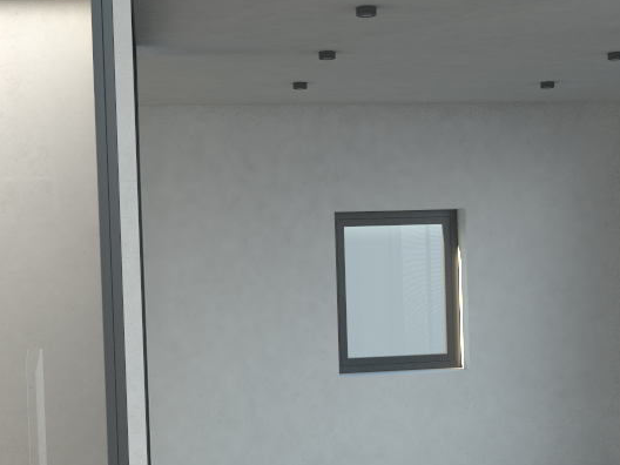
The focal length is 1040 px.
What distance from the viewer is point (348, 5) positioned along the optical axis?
4083mm

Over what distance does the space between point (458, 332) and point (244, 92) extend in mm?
2295

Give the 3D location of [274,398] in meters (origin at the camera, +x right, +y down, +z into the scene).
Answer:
(-0.23, 1.09, 6.80)

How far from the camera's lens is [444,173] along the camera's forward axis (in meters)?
7.00

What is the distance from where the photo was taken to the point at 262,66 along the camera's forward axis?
539 centimetres

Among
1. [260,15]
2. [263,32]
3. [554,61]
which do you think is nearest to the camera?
[260,15]

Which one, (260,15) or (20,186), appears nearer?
(20,186)

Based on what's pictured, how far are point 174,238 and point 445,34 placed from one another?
8.76 feet

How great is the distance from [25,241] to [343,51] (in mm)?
2463

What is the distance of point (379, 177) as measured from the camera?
693cm

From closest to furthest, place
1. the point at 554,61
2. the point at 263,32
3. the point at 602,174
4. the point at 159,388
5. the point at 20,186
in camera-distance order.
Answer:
1. the point at 20,186
2. the point at 263,32
3. the point at 554,61
4. the point at 159,388
5. the point at 602,174

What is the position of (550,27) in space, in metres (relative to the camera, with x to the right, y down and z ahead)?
(1.06, -0.90, 4.60)

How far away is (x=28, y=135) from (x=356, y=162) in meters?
4.11

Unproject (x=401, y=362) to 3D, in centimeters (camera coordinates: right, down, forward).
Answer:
(63, 89, 713)

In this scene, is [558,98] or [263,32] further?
[558,98]

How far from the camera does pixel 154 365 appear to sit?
6684 millimetres

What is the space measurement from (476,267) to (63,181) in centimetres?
446

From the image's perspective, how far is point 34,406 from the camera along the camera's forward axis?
294 cm

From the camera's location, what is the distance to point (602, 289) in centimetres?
715

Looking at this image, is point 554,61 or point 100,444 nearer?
point 100,444

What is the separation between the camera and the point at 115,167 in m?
2.98

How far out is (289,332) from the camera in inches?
268

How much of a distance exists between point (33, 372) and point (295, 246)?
3969 millimetres
